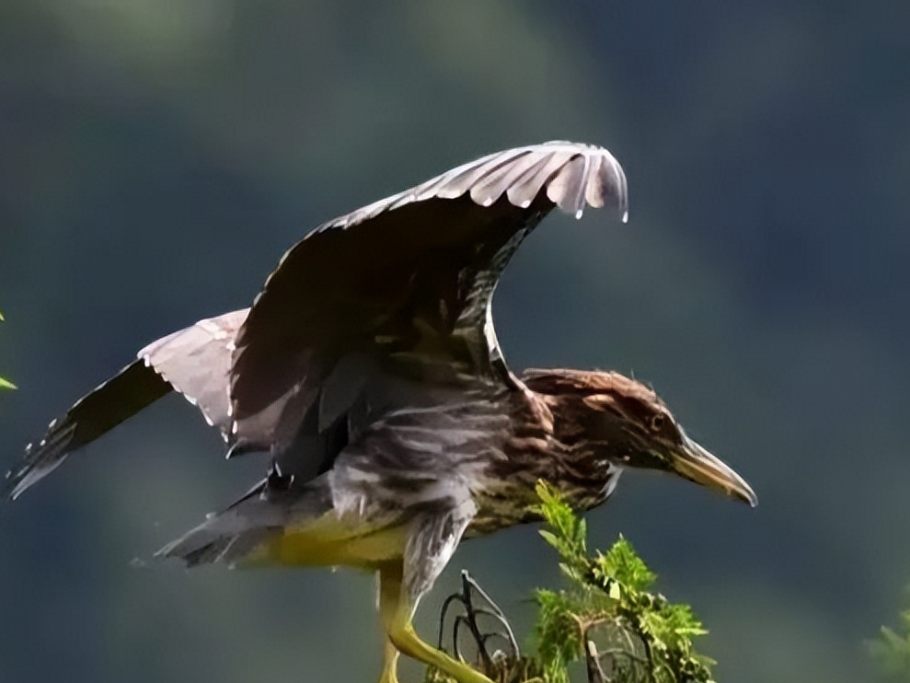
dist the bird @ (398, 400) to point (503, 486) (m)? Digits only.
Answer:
0.10
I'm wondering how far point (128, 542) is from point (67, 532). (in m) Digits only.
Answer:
0.06
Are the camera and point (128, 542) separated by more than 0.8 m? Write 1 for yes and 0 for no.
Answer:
1
